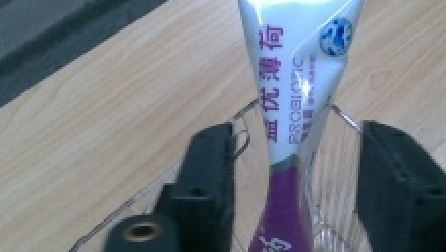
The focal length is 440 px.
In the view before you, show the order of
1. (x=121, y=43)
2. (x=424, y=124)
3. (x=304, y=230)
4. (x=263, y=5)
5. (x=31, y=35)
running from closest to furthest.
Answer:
(x=263, y=5), (x=304, y=230), (x=424, y=124), (x=121, y=43), (x=31, y=35)

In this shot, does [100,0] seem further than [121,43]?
Yes

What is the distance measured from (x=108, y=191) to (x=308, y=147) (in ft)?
0.604

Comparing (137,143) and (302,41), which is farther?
(137,143)

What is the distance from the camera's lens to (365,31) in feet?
1.107

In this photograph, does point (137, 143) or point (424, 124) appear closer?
point (424, 124)

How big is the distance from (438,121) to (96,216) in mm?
233

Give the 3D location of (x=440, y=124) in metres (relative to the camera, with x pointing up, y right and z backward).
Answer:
(0.001, 0.144, -0.282)

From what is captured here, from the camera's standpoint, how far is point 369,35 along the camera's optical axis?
1.099ft

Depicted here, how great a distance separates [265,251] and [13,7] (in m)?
1.436

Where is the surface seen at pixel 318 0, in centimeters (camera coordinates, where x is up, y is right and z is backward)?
(3.7, 2.9, -13.1)

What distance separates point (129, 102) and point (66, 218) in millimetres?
96

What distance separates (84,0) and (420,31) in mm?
1192

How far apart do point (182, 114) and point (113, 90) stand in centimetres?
6.4

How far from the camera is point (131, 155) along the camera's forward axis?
0.312m

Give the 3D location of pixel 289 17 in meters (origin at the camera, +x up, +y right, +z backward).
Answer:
(0.033, 0.020, -0.133)

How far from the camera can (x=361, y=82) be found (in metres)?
0.312

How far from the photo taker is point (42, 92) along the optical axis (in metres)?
0.360

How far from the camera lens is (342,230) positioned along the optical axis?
0.239m

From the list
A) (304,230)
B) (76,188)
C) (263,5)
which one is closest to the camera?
(263,5)

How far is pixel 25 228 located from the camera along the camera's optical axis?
0.968ft

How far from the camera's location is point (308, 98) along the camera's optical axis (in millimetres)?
141

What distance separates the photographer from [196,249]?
3.11 inches
